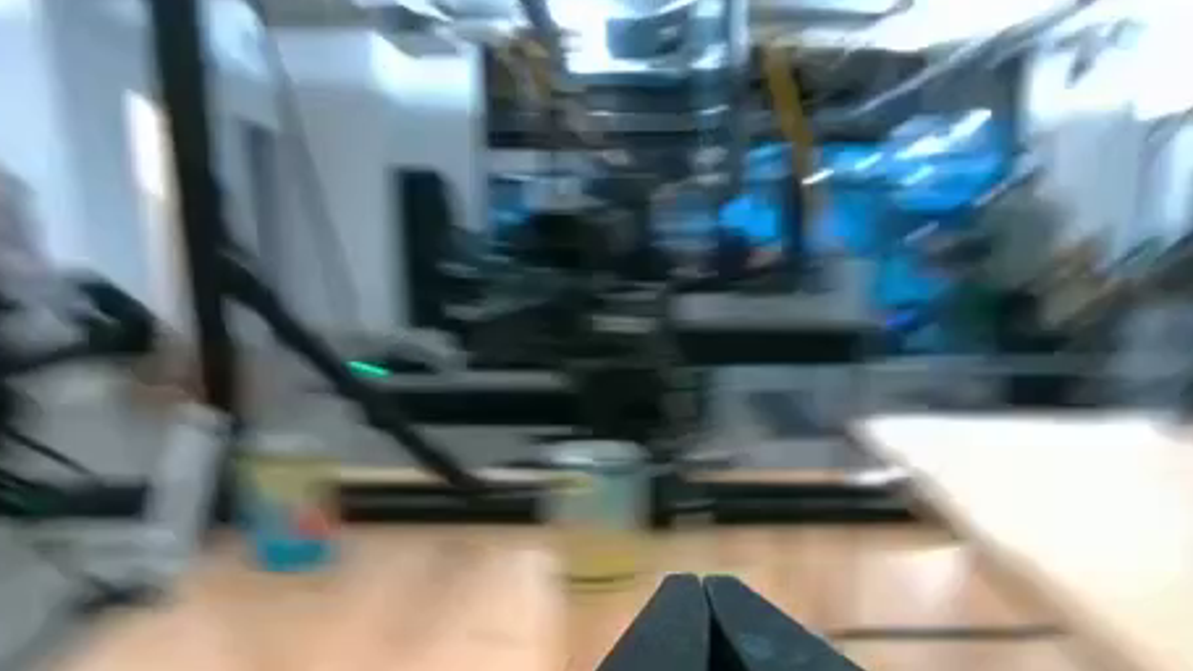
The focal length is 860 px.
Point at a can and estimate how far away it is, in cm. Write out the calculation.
Position in the image: (601, 491)
Opposite edges: (597, 441), (597, 583)
Apparent size = 583 - 441 = 142 px
Actual size ≈ 10.3 cm
Distance = focal length × actual size / apparent size = 860 × 10.3 / 142 = 62.4 cm
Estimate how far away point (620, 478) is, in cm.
61.0
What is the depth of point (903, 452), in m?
0.434
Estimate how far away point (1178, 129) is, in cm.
392.8
